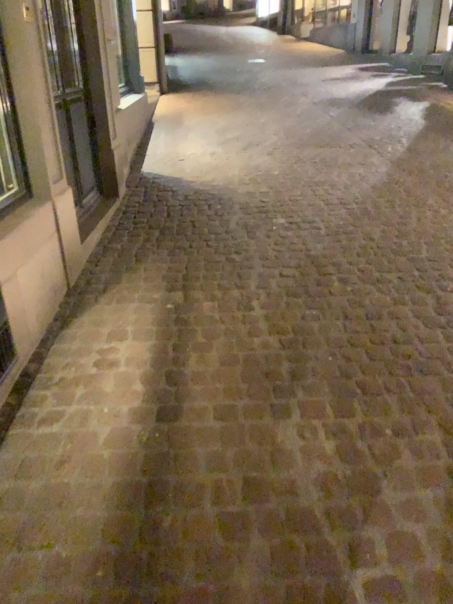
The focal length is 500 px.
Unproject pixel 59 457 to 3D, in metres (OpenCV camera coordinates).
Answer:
(-0.54, 0.53, 1.62)

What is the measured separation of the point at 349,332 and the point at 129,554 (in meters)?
1.32

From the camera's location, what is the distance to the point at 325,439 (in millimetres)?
1690

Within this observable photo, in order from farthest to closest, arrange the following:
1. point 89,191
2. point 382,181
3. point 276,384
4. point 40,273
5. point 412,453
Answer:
point 382,181, point 89,191, point 40,273, point 276,384, point 412,453

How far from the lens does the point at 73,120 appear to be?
3211 millimetres

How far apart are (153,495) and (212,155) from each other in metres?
3.82

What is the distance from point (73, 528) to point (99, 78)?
2.95 meters

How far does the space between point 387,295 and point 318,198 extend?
149cm

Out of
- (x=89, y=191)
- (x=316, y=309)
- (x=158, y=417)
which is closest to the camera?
(x=158, y=417)

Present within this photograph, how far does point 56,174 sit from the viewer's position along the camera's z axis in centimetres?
241

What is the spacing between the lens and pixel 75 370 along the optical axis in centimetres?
202

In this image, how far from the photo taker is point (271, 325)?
2.29 m

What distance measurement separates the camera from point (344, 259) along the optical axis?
2877 millimetres

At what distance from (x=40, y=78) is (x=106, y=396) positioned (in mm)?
1466

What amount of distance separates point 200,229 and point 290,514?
218cm

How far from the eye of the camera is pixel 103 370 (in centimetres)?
202

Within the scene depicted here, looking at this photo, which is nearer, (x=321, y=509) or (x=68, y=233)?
(x=321, y=509)

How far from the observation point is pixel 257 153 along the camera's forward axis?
4.85m

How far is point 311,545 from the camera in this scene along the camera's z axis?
1.36 m

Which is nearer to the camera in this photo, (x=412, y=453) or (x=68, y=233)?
(x=412, y=453)

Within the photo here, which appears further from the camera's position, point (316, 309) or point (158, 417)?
point (316, 309)

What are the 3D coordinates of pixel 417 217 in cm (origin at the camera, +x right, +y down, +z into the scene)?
(132, -54, 344)

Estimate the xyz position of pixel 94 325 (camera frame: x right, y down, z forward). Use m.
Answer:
(-0.61, 0.14, 2.31)
